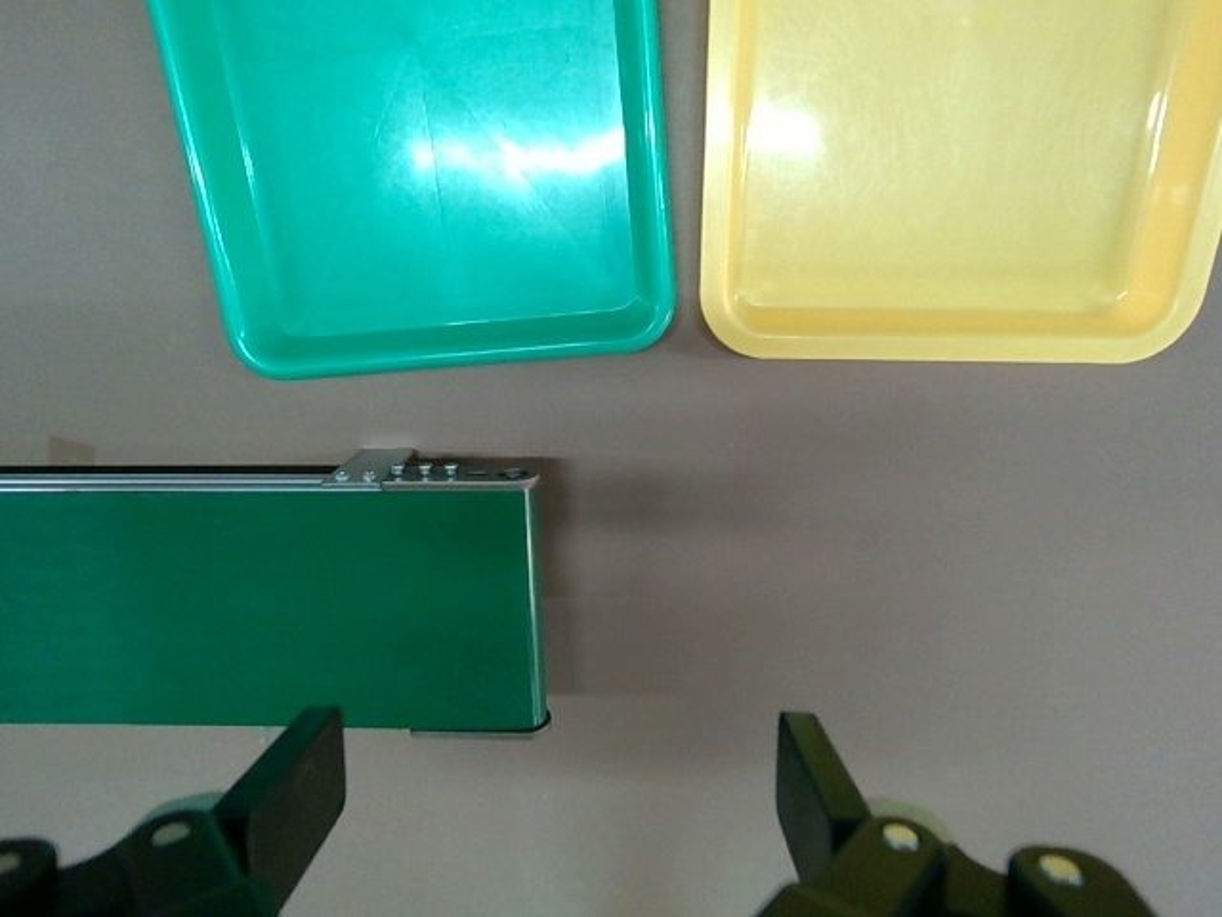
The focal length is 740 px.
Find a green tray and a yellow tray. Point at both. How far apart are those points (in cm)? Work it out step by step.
Green tray: pixel (430, 180), depth: about 40.8 cm
Yellow tray: pixel (948, 180), depth: about 39.7 cm
Gap in the image plane: about 28.2 cm
Depth gap = 40.8 - 39.7 = 1.1 cm
Straight-line distance = sqrt(gap in the image plane^2 + depth gap^2) = sqrt(28.2^2 + 1.1^2) = 28.2 cm
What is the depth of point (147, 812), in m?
0.554
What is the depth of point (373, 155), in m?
0.405
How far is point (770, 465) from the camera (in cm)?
45.1
